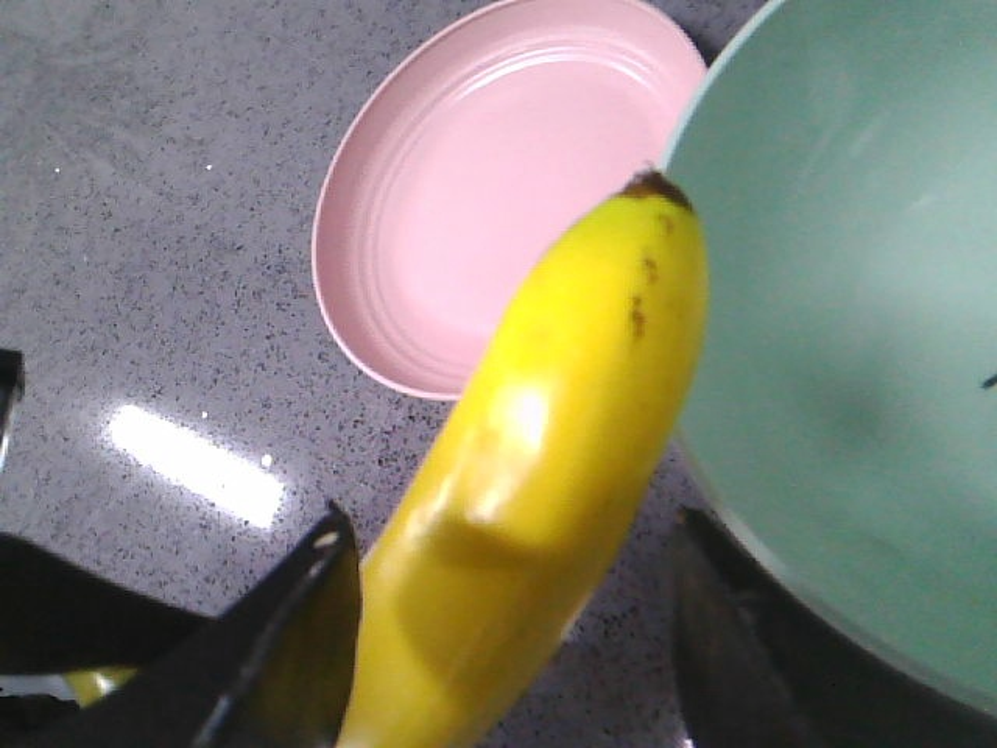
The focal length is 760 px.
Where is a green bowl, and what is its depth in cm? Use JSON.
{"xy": [832, 155], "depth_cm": 23.6}
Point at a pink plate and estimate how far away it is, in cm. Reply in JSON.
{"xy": [531, 108], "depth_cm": 35.8}
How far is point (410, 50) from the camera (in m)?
0.425
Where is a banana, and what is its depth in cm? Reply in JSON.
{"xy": [500, 541], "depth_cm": 13.2}
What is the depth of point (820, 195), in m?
0.239
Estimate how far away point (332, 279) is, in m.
0.366
